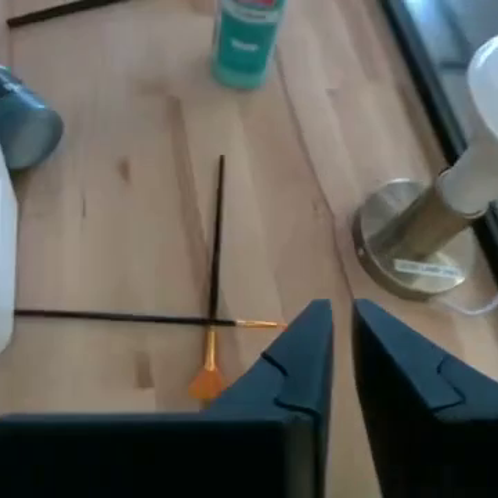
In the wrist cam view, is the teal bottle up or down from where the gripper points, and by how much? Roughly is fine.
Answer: up 7 cm
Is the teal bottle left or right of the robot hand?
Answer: left
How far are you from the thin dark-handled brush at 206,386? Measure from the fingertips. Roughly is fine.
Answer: approx. 19 cm
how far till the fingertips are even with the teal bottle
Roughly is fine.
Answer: approx. 29 cm
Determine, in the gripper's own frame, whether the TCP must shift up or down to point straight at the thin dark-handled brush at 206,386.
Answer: down
